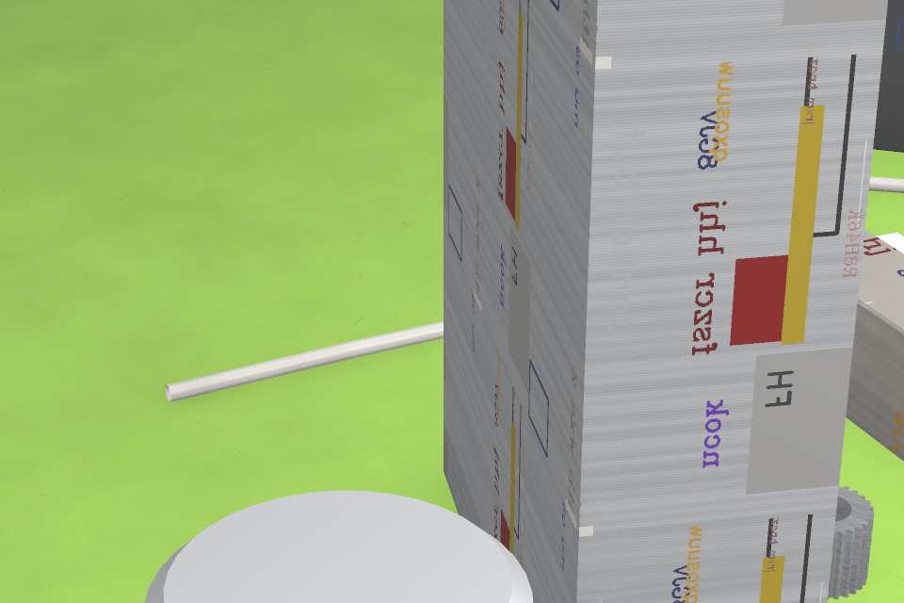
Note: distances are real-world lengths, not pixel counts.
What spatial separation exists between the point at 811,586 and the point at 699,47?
13.6cm

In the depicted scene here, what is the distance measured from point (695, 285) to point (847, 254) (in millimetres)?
33

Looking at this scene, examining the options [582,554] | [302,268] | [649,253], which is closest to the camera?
[649,253]

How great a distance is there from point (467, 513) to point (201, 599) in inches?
8.60

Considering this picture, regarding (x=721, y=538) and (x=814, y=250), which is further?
(x=721, y=538)

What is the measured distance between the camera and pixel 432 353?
0.700 meters

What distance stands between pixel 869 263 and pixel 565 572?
0.805 ft

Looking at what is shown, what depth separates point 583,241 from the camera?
0.416m

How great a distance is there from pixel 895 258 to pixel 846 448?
7.0 centimetres

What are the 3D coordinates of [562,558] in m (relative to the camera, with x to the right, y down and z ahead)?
(0.025, 0.059, 0.462)

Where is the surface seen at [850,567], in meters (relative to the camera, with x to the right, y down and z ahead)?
(0.112, 0.074, 0.565)

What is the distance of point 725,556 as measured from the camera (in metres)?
0.452

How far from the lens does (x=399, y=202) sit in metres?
0.818

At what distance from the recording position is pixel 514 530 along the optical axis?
51.8cm

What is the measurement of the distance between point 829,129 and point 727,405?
6.5 cm

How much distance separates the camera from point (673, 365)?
42.8 centimetres

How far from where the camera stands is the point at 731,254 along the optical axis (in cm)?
41.8

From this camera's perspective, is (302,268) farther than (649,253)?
Yes

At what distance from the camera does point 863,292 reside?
646 mm

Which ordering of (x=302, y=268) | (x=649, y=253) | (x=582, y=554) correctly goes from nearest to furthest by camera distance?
(x=649, y=253)
(x=582, y=554)
(x=302, y=268)

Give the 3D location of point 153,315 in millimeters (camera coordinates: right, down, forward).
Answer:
(-107, 5, 727)

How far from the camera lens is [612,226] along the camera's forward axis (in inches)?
16.16
